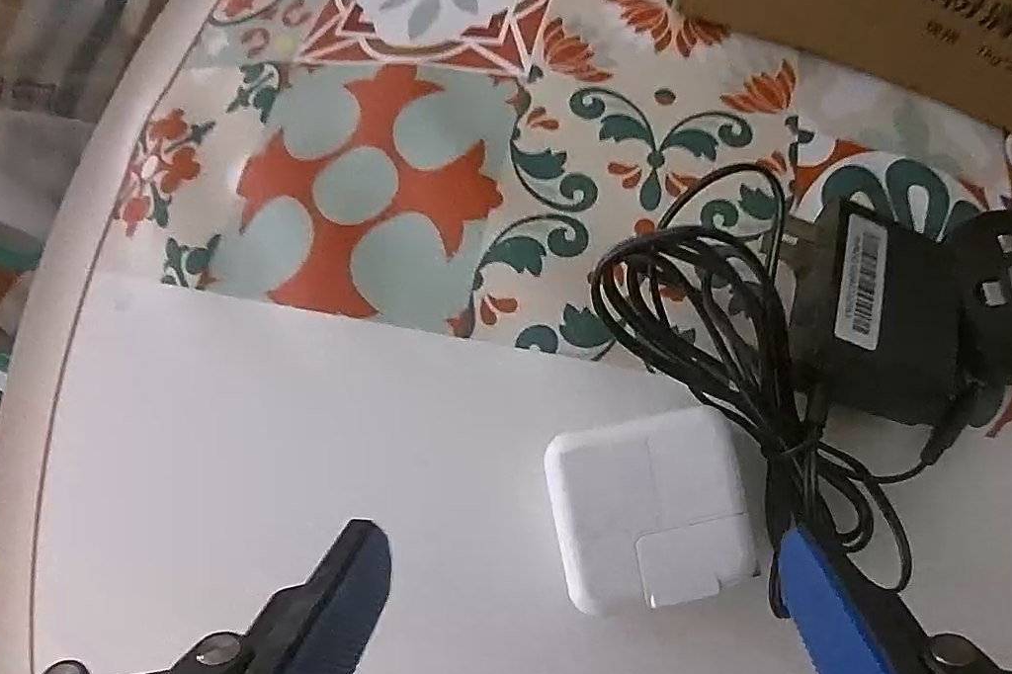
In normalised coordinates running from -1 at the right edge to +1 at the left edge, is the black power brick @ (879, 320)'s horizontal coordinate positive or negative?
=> Negative
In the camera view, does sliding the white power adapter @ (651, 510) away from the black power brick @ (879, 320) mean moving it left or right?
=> Left
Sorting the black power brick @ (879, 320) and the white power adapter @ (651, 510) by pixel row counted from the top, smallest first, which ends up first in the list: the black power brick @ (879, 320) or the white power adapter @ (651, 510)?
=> The black power brick
